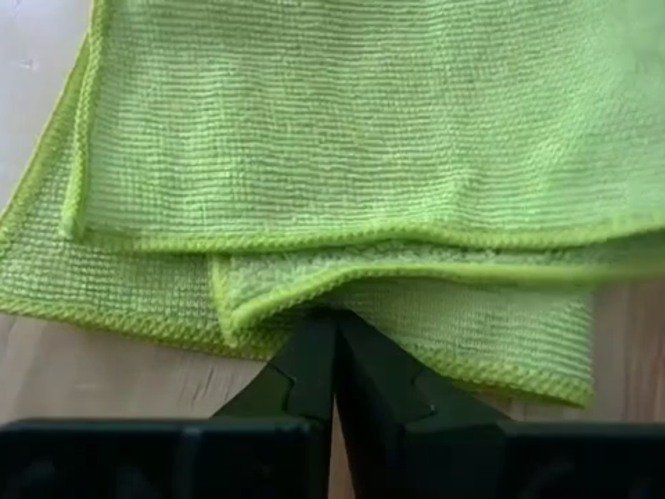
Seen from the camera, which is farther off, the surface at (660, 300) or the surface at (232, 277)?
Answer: The surface at (660, 300)
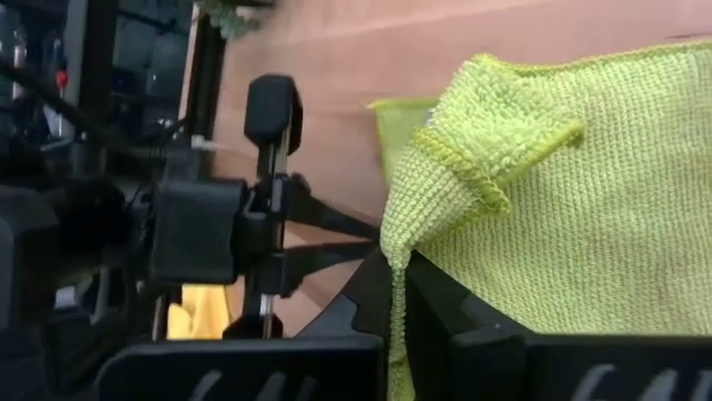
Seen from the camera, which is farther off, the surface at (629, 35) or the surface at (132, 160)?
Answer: The surface at (132, 160)
